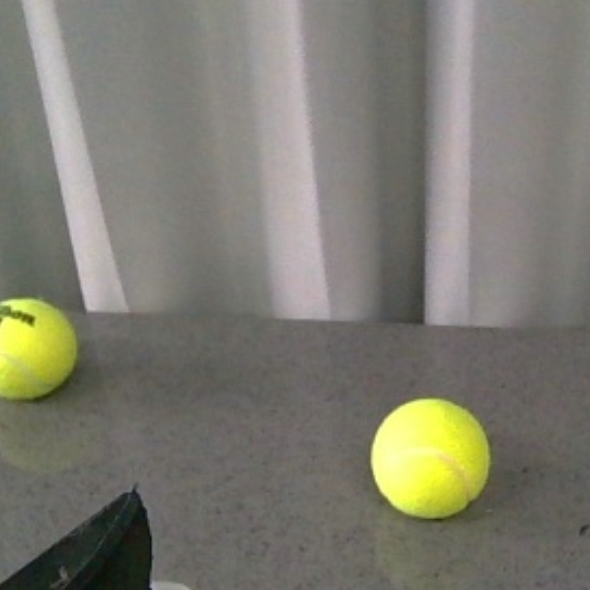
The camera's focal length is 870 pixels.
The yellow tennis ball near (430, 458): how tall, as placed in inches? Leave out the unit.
2.5

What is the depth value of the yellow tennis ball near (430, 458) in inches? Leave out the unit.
18.6

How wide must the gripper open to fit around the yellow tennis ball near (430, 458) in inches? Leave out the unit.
2.6

